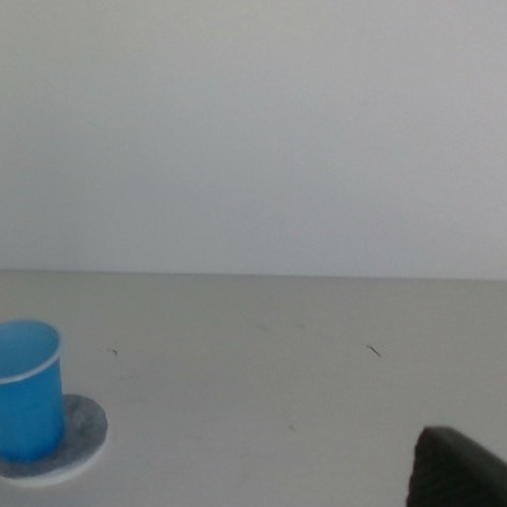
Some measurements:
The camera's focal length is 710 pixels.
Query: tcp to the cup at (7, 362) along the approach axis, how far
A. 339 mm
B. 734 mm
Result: A. 339 mm
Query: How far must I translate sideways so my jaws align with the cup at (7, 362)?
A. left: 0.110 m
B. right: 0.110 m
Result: A. left: 0.110 m
